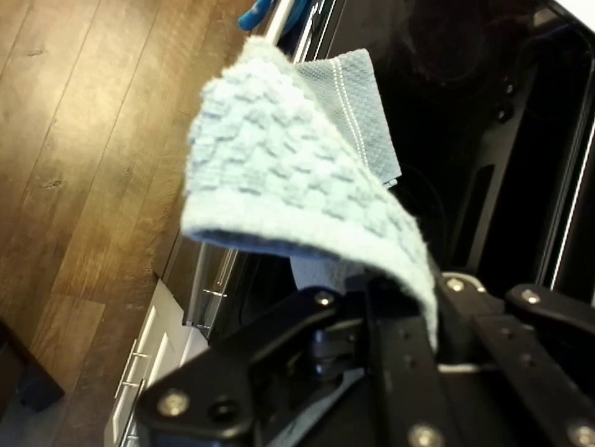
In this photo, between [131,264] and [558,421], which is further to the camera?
[131,264]

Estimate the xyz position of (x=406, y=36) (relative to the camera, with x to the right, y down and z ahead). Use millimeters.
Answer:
(179, -308, 742)

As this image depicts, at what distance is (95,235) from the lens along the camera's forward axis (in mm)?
1359

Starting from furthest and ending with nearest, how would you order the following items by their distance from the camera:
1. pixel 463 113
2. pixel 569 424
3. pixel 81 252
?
pixel 81 252 > pixel 463 113 > pixel 569 424

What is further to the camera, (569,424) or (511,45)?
(511,45)

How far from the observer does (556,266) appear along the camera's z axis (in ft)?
2.73

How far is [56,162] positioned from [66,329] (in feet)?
1.57

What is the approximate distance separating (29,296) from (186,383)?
4.648 ft

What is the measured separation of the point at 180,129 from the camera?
1460 millimetres

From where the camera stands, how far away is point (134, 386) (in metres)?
1.07

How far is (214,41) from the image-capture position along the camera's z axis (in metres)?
1.52

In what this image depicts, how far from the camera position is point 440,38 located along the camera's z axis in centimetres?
76.2

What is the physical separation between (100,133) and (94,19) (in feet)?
1.11

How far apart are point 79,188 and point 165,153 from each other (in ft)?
0.87

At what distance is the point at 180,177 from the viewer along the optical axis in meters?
1.46

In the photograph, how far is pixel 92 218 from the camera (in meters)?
1.36

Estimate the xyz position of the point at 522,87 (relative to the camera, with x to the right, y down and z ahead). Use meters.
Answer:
(0.531, -0.321, 1.051)

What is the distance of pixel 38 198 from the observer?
4.285 ft

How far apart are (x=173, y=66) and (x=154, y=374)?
95.6 cm

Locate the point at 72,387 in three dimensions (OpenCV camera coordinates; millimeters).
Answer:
(-648, 471, 1341)

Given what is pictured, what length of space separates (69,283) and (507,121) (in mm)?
1252

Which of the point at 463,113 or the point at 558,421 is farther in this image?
the point at 463,113

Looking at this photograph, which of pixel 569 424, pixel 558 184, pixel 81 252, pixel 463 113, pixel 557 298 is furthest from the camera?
pixel 81 252
